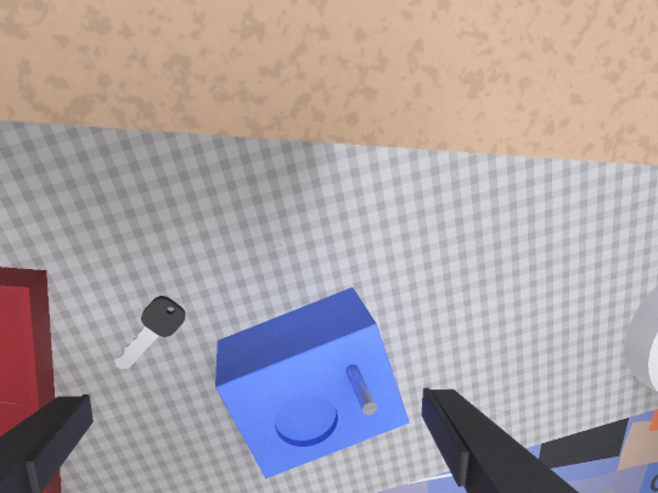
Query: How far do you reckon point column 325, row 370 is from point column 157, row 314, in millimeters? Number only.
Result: 86
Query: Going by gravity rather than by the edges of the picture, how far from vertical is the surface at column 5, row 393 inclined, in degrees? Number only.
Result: 90
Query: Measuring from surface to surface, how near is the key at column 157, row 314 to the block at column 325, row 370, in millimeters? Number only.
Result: 21
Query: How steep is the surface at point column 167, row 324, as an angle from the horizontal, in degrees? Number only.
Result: 0
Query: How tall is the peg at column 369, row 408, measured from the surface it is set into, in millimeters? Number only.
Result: 27
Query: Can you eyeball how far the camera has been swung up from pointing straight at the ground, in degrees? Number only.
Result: 22
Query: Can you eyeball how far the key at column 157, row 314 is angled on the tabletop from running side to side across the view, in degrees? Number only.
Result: 45
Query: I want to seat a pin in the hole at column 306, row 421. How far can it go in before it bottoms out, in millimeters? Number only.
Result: 4
